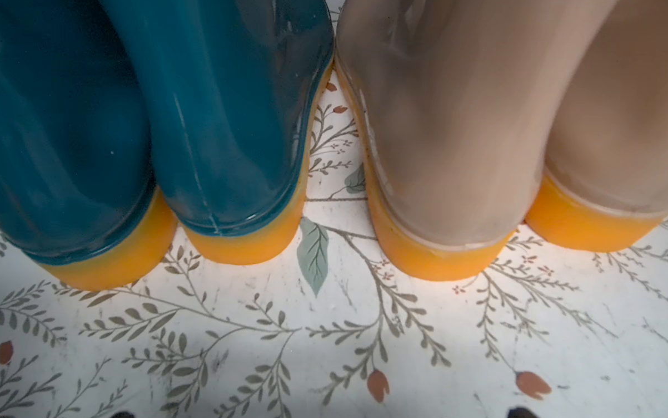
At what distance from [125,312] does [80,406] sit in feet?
0.117

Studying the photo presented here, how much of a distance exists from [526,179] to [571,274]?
0.236ft

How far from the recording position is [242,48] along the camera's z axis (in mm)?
103

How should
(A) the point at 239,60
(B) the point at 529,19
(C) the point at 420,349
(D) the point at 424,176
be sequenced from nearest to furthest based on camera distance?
(B) the point at 529,19, (A) the point at 239,60, (D) the point at 424,176, (C) the point at 420,349

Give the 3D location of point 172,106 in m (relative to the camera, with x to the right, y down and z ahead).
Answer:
(-0.046, -0.027, 0.105)

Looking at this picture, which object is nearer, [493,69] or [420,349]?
[493,69]

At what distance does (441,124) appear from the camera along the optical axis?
110 millimetres

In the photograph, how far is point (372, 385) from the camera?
13.9 centimetres

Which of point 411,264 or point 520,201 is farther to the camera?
point 411,264

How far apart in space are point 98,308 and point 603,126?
0.688ft

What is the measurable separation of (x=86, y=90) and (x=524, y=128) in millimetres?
130

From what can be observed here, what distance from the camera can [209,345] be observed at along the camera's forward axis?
148 millimetres

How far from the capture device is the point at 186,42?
0.092 meters

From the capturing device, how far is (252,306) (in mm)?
158

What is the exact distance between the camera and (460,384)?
0.139m

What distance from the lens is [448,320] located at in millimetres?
154

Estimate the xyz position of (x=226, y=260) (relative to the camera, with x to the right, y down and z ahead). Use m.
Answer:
(-0.048, 0.022, 0.165)
